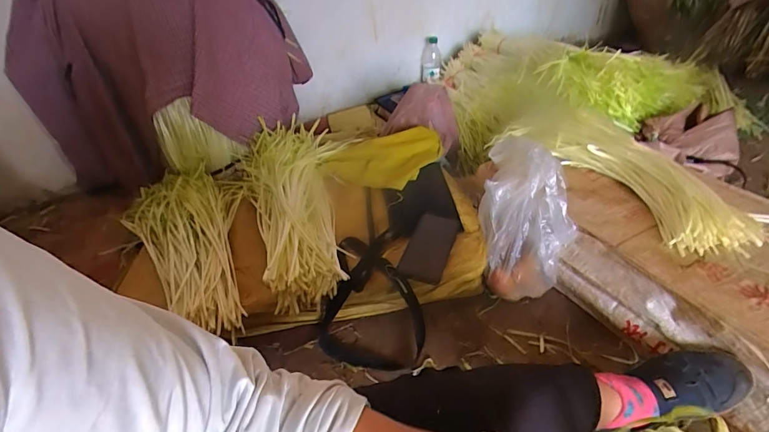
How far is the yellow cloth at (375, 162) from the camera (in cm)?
90.9
